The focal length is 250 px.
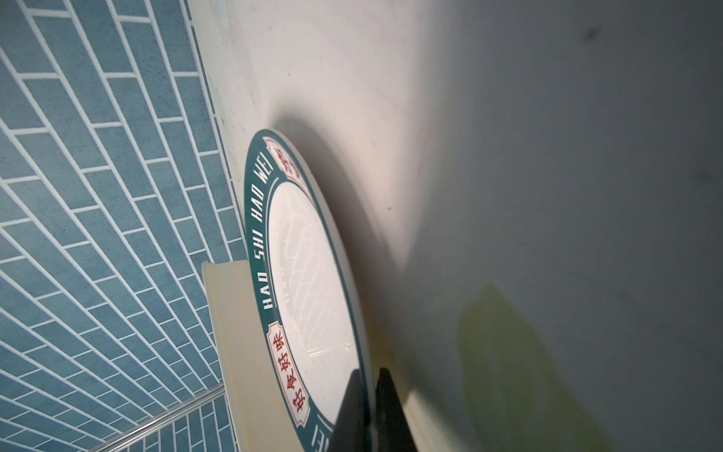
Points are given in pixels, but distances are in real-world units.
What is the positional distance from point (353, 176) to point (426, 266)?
38mm

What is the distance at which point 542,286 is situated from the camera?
0.138ft

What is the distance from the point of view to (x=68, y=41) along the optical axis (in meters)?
0.333

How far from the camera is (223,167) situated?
52.1cm

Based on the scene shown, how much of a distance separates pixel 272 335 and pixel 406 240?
182 millimetres

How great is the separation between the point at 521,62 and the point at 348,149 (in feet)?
0.181

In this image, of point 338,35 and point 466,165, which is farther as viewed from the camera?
point 338,35

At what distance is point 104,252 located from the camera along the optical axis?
19.48 inches

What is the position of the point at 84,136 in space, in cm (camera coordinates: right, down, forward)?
(-43.4, -14.3, 38.9)

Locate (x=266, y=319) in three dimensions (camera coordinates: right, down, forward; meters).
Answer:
(-0.085, 0.067, 0.215)

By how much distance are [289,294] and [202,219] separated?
49.4 cm

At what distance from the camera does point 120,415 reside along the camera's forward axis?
0.772m

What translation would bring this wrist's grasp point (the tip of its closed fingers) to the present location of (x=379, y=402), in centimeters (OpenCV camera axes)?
(0.5, -0.4, -1.9)

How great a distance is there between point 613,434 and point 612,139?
41 millimetres

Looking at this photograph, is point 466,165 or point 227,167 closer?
point 466,165

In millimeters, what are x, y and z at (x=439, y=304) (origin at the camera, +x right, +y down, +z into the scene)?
(19, 17, 66)

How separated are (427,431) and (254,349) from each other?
343 mm

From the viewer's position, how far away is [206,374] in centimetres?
88.9

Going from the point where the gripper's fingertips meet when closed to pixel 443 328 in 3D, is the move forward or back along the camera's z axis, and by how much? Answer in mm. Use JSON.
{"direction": "back", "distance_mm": 27}

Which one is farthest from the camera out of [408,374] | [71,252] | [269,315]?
[71,252]

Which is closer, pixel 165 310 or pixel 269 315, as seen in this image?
pixel 269 315

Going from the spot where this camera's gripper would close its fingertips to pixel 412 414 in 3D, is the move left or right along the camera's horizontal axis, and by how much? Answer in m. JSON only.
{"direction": "right", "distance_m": 0.018}

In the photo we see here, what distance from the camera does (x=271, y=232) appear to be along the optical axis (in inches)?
7.04

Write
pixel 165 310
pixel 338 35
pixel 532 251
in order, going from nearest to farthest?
pixel 532 251
pixel 338 35
pixel 165 310

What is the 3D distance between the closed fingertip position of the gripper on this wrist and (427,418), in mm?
24

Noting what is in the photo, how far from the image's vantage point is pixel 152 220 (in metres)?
0.507

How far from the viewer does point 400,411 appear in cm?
7.2
